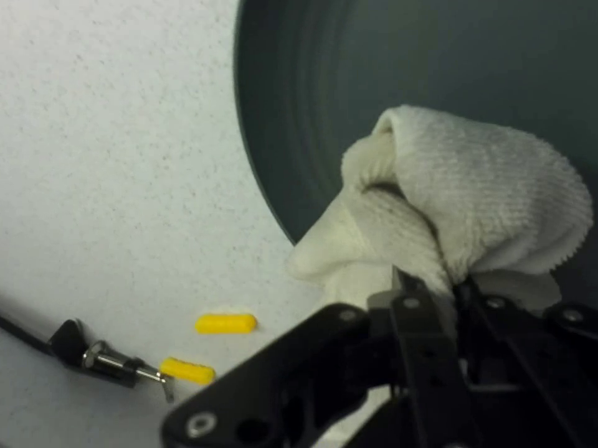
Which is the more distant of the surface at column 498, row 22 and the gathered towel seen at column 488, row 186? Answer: The surface at column 498, row 22.
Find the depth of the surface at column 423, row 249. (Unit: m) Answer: 0.139 m.
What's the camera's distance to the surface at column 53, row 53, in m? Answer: 0.301 m.
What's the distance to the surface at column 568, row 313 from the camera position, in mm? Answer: 114 mm.
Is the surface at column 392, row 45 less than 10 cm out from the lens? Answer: No.
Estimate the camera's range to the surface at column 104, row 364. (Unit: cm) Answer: 46.9 cm.
